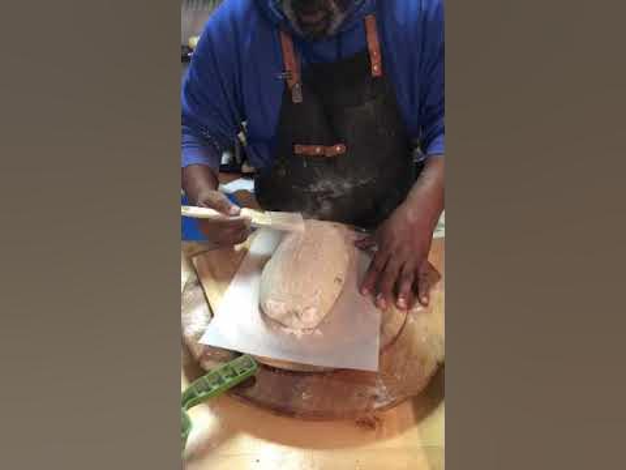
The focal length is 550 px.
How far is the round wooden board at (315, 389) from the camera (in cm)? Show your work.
Endpoints: (184, 333), (444, 331)
Actual size ≈ 32.5 cm
Apparent size = √((444 − 184)² + (333 − 331)²) = 260 px
Depth = focal length × actual size ÷ apparent size = 550 × 32.5 ÷ 260 = 68.8 cm
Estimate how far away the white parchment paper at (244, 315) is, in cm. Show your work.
Endpoints: (206, 327), (378, 366)
Actual size ≈ 23.4 cm
Apparent size = √((378 − 206)² + (366 − 327)²) = 176 px
Depth = focal length × actual size ÷ apparent size = 550 × 23.4 ÷ 176 = 73.1 cm
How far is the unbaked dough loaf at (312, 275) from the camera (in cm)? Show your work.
Endpoints: (323, 221), (284, 328)
Actual size ≈ 15.8 cm
Apparent size = √((323 − 284)² + (328 − 221)²) = 114 px
Depth = focal length × actual size ÷ apparent size = 550 × 15.8 ÷ 114 = 76.2 cm
